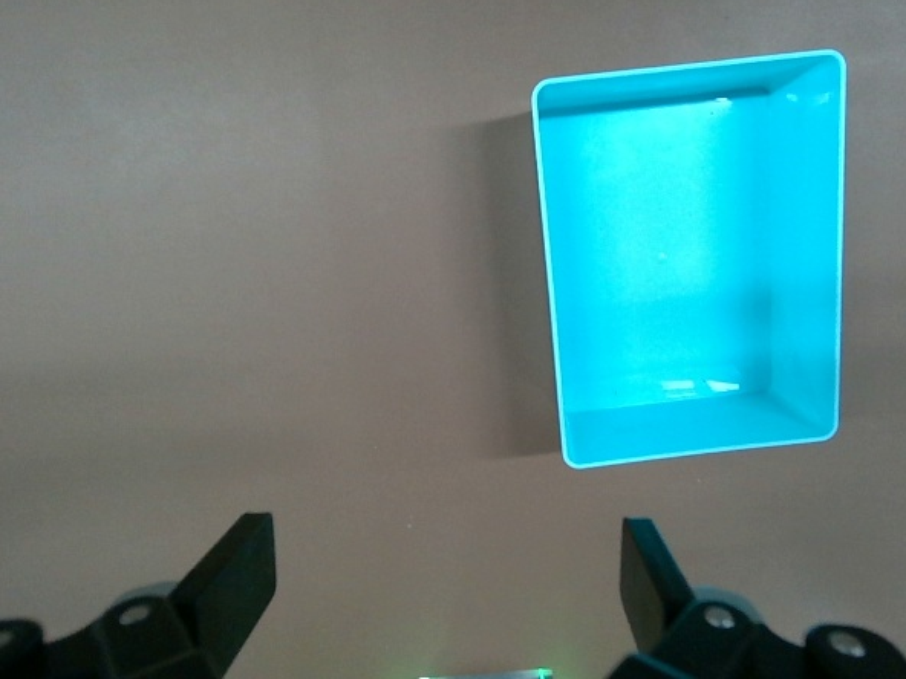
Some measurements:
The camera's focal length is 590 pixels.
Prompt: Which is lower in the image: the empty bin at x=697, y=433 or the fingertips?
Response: The fingertips

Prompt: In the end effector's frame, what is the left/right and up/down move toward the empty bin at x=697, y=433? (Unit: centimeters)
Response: Right by 20.0 cm and down by 9.2 cm

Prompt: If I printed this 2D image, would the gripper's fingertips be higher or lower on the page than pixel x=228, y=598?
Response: Higher

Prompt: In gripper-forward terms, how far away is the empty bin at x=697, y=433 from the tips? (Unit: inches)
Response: 14.4 in

